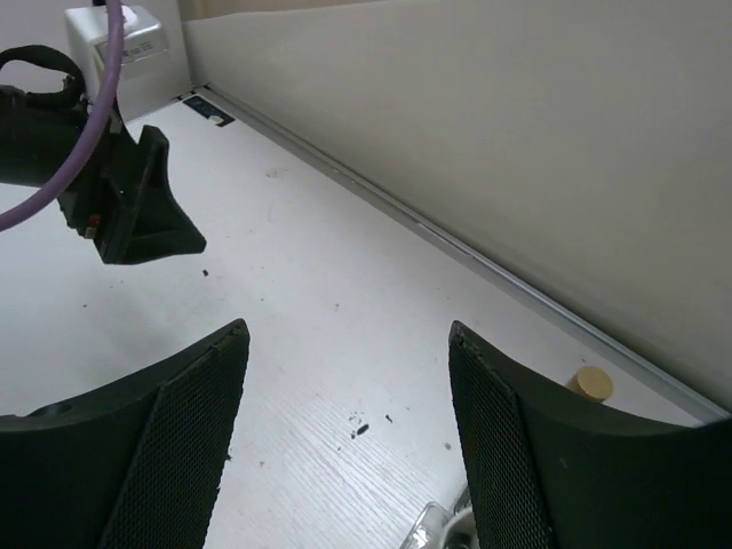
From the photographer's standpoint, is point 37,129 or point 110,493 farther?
point 37,129

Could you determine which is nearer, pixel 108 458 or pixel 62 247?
pixel 108 458

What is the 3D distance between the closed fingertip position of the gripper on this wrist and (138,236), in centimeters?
24.8

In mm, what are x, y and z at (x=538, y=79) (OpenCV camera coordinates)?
(173, -203, 448)

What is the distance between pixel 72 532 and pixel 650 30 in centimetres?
47.6

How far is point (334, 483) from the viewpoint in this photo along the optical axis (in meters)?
0.431

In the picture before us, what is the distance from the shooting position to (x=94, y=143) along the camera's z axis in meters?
0.217

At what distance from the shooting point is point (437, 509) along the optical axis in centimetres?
42.3

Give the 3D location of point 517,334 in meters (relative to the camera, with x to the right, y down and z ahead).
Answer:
(0.186, 0.066, 0.551)

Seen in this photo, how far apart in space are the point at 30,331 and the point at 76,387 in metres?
0.100

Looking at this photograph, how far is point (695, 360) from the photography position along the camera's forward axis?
1.722ft

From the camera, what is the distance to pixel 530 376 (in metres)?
0.097

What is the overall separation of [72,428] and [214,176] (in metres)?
0.676

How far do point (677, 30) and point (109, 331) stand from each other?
622mm

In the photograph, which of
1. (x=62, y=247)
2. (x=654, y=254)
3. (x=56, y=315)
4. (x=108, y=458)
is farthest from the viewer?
(x=62, y=247)

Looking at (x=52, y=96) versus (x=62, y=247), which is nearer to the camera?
(x=52, y=96)

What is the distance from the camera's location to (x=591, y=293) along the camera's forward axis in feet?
1.860

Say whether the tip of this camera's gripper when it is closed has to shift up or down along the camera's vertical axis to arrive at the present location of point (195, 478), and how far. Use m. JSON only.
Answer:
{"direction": "down", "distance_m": 0.029}

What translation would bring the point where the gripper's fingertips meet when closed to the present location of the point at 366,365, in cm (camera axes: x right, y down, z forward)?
(0.7, 7.9, 36.1)

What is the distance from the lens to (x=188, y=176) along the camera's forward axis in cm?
67.9

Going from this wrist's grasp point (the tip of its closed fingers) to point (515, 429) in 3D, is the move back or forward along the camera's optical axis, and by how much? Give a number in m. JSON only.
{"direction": "back", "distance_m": 0.068}

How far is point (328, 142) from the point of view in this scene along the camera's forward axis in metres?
0.727

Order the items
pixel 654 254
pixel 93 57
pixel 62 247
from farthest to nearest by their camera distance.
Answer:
pixel 62 247 → pixel 654 254 → pixel 93 57

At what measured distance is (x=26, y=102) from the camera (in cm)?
27.1

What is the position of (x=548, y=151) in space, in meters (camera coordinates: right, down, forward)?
(0.199, -0.142, 0.488)

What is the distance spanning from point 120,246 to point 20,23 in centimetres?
55.1

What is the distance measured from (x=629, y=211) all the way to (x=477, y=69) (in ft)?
0.728
